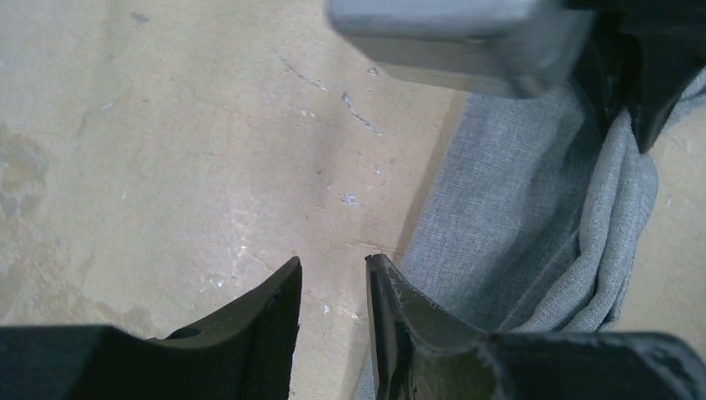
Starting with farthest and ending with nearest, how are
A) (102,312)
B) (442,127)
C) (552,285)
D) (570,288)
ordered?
(102,312) → (442,127) → (552,285) → (570,288)

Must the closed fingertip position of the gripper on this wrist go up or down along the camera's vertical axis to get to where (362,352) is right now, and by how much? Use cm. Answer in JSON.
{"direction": "down", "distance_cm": 6.1}

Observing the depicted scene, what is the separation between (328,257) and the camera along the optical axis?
20.2 cm

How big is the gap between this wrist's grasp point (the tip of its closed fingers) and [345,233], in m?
0.053

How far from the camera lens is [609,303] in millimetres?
144

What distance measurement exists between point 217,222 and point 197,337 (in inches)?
5.76

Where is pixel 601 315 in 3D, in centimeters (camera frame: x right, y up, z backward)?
(10.0, -4.6, -14.5)

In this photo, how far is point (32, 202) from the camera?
215mm

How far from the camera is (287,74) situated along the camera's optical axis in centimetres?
19.6

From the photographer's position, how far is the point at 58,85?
0.682 ft

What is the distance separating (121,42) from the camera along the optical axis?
0.665 ft

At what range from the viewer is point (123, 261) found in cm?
21.3

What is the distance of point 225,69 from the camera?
0.653 ft

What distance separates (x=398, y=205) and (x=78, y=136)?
0.631ft

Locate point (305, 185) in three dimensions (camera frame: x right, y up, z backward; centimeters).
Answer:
(-3.0, 1.0, -20.0)

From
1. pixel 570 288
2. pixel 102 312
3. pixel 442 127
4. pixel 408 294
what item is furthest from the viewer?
pixel 102 312

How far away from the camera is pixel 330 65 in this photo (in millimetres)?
194

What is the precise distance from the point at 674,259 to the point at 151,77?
304mm

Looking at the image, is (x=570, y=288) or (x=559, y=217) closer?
(x=570, y=288)

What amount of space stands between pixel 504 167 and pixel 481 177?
0.040ft

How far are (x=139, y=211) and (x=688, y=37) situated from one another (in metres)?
0.250

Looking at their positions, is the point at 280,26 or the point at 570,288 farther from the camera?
the point at 280,26

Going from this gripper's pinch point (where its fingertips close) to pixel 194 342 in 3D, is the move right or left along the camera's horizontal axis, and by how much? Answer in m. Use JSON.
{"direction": "left", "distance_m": 0.022}

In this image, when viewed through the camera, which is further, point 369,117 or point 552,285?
point 369,117

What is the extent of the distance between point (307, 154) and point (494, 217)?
10.5 cm

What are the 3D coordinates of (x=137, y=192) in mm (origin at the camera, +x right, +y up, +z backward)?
(-130, 6, -209)

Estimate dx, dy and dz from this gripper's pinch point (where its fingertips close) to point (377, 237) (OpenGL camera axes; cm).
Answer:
(1.8, 0.6, -5.1)
